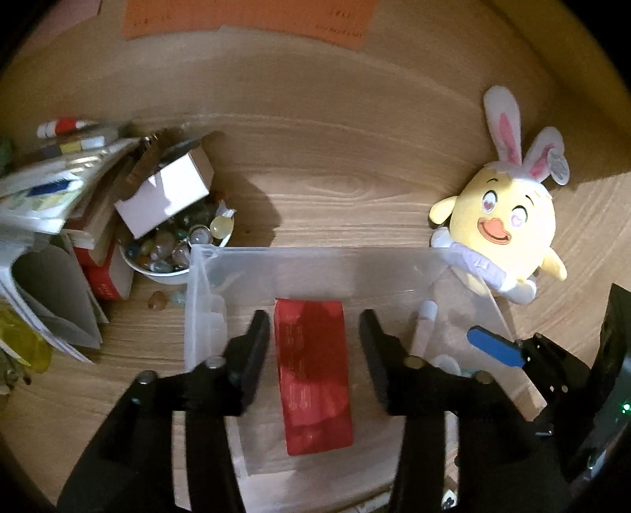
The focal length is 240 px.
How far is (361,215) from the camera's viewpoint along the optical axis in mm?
313

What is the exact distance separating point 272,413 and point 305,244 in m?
0.191

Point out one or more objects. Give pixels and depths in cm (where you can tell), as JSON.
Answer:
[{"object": "clear bin", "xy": [204, 276]}, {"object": "orange note", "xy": [245, 15]}, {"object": "plush chick", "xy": [504, 228], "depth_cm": 21.8}, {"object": "red packet", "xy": [313, 375], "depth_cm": 16.5}]

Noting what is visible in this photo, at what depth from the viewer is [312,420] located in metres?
0.148

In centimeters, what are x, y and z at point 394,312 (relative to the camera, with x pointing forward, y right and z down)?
(23.9, 8.3, 6.0)

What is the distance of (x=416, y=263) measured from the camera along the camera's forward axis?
21.9 cm

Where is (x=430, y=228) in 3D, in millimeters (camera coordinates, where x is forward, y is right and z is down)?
(357, 185, -42)

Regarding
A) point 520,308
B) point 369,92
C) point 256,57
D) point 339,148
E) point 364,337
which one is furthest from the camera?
point 520,308

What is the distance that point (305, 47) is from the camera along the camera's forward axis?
146 millimetres

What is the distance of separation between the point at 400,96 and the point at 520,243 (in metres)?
0.214

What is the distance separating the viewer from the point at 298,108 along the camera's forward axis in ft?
0.625

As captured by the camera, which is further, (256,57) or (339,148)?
(339,148)

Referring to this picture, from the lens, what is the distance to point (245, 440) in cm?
13.6

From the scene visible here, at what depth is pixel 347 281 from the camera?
212 mm

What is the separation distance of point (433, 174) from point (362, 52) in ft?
0.618

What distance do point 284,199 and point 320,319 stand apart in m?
0.143

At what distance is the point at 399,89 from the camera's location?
0.189 metres

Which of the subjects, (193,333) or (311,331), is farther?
(311,331)
